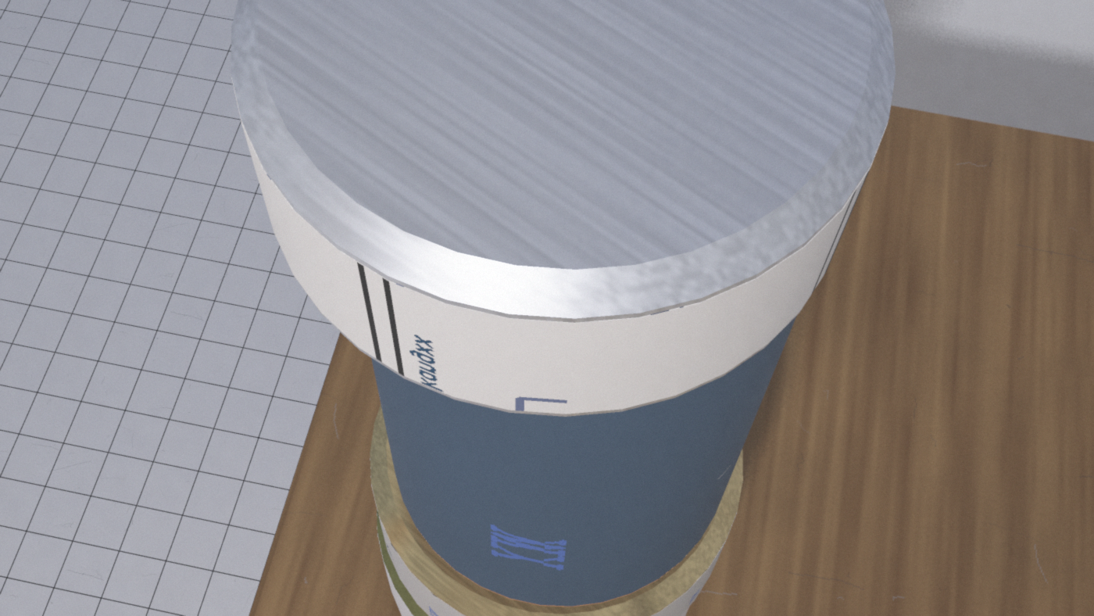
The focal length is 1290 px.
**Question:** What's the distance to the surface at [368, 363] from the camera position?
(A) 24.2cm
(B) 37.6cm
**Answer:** B

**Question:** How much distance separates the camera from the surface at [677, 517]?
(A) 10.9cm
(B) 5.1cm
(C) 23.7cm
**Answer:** C

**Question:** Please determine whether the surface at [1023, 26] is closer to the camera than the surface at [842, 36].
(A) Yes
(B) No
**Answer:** B

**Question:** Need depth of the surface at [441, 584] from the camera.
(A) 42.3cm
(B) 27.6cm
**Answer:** B

